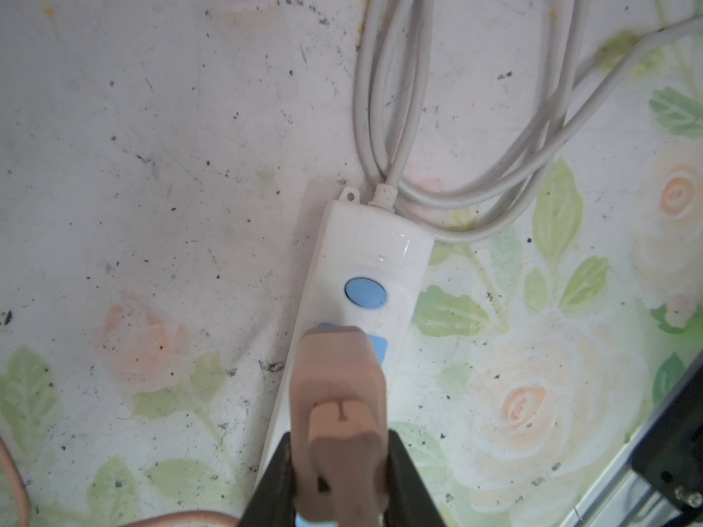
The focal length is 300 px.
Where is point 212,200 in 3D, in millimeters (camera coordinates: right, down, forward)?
(-71, -29, 148)

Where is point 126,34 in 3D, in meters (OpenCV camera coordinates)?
(-0.104, -0.099, 0.138)

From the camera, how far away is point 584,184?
0.584 feet

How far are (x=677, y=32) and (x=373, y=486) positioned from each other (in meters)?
0.266

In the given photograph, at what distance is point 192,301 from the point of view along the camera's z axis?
0.493 ft

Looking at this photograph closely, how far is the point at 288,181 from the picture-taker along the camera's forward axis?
15.3cm

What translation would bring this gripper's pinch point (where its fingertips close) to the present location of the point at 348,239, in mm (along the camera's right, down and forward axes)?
(3, -66, 51)

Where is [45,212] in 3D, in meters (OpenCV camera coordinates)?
(-0.147, -0.023, 0.137)

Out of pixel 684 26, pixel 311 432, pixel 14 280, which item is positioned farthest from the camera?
pixel 684 26

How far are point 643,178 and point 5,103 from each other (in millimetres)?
334

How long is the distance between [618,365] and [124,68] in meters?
0.331

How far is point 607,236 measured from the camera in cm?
18.3

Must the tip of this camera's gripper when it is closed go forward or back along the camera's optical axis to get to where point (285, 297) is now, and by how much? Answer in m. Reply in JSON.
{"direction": "forward", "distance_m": 0.066}

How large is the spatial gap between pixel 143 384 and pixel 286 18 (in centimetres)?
18.8

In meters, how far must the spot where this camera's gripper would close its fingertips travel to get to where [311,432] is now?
0.030

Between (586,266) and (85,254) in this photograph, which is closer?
(85,254)

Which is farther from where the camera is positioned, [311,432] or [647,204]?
[647,204]

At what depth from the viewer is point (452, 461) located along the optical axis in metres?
0.180

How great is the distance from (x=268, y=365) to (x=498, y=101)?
183mm

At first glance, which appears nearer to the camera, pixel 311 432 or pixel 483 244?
pixel 311 432

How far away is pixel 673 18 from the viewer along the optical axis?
177 millimetres

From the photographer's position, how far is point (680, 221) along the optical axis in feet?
0.622

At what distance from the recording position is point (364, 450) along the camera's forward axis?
69 mm

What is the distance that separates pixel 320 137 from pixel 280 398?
0.424 feet

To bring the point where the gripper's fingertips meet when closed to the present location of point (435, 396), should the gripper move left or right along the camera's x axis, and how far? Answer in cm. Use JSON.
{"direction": "right", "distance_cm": 5.4}

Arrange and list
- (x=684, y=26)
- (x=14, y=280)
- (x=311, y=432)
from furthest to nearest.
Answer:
1. (x=684, y=26)
2. (x=14, y=280)
3. (x=311, y=432)

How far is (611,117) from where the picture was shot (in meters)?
0.177
